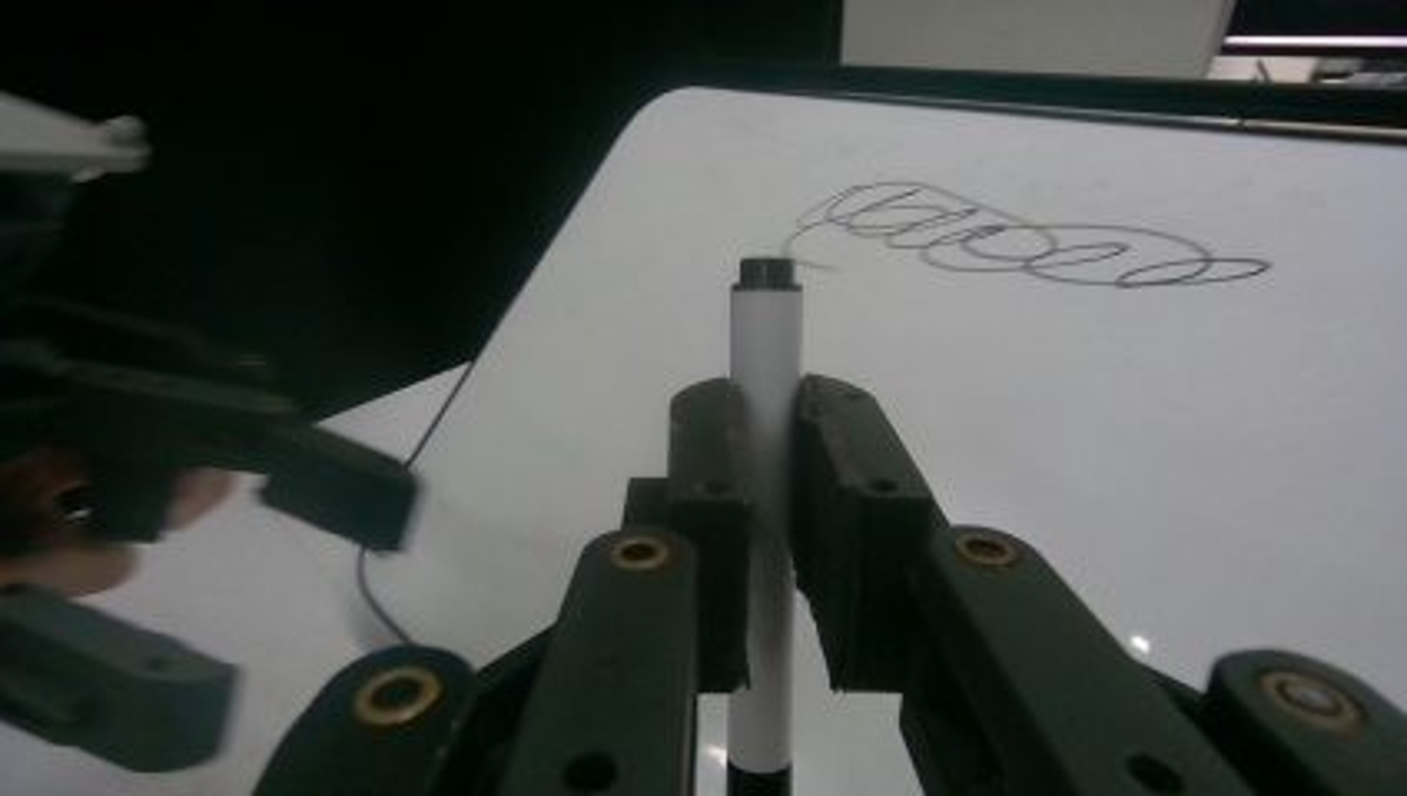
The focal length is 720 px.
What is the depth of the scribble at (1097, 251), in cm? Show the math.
Real span ~ 14.7 cm
Endpoints: (816, 208), (1252, 275)
Apparent span = sqrt((1252 - 816)**2 + (275 - 208)**2) = 441 px
Depth = focal length * real span / apparent span = 720 * 14.7 / 441 = 24.0 cm
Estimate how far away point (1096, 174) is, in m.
0.243
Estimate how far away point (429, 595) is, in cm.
30.5
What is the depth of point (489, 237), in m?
0.678
